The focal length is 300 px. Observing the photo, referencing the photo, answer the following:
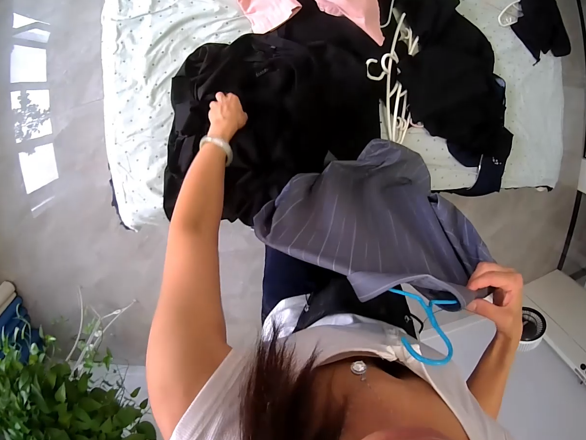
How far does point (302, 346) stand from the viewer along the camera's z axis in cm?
23.1

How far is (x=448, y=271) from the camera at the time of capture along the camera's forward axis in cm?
39.5

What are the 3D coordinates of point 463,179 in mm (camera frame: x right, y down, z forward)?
(589, -141, 908)

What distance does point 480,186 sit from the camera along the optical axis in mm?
921

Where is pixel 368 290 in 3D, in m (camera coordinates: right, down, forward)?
(0.085, 0.080, 0.327)

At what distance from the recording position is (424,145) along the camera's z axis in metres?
0.853

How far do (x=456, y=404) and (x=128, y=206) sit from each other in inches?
34.47

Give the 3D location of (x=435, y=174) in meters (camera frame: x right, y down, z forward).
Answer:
(0.457, -0.147, 0.878)

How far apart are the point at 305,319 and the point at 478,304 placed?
1.015ft

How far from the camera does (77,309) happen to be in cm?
127.3

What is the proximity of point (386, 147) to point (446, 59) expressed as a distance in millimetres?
369

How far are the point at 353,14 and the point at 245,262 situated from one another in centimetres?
108.5

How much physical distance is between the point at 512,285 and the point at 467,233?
0.604ft

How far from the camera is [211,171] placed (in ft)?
1.452

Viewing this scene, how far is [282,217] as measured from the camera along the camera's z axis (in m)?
0.453

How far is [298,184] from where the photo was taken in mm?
578

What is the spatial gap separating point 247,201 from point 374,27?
562 millimetres

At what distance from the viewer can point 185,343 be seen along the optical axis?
21.9 centimetres
